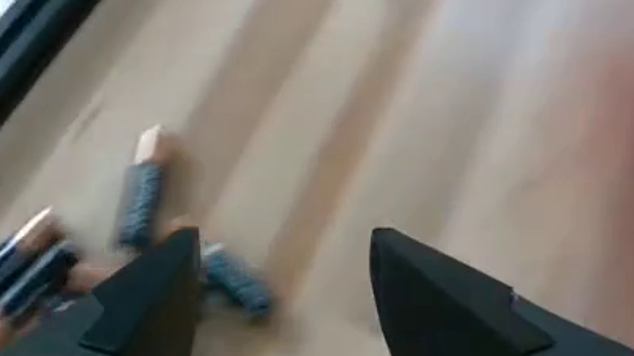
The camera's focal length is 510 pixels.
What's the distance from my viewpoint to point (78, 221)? Approximately 19.2 cm.
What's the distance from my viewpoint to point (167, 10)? Approximately 22.8 cm.
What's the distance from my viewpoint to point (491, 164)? Approximately 22.6 cm.
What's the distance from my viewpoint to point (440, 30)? Approximately 24.4 cm.
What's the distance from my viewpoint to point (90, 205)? Approximately 19.4 cm.
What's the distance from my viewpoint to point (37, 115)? Approximately 20.2 cm.
